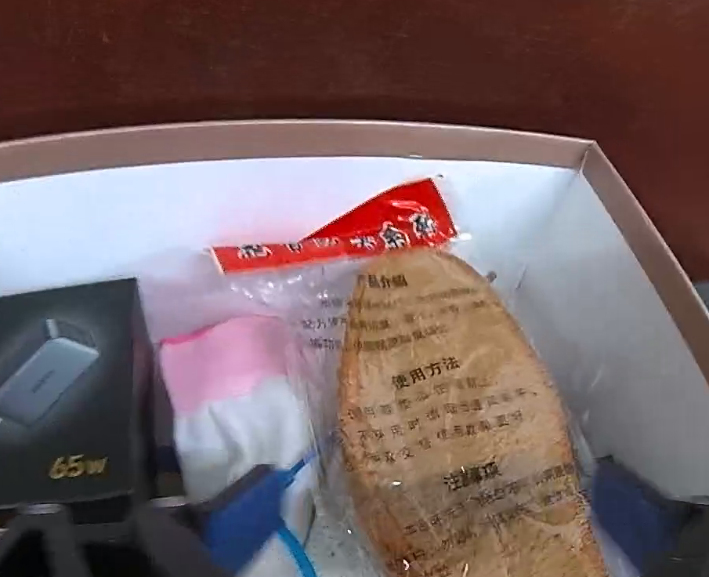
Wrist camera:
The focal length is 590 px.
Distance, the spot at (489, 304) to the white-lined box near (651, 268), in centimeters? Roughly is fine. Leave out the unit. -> 6
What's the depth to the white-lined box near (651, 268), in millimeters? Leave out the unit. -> 199
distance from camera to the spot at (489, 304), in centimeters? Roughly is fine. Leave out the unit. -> 21
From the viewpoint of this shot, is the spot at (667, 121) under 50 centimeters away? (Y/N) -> Y
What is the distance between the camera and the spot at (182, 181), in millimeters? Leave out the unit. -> 198
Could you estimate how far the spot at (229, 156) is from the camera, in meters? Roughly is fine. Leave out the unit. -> 0.20
